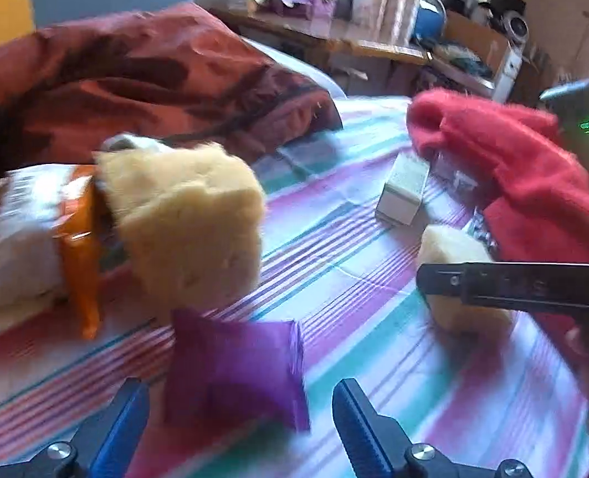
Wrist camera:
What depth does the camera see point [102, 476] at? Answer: 5.6 cm
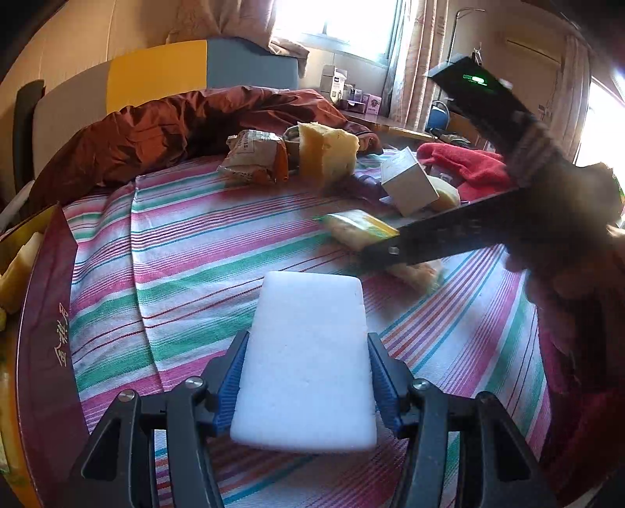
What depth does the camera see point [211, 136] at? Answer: 32.2 cm
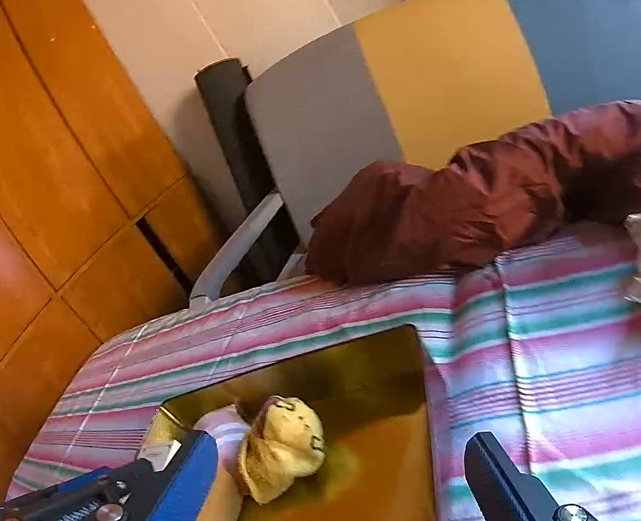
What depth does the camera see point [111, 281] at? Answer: 107.9 cm
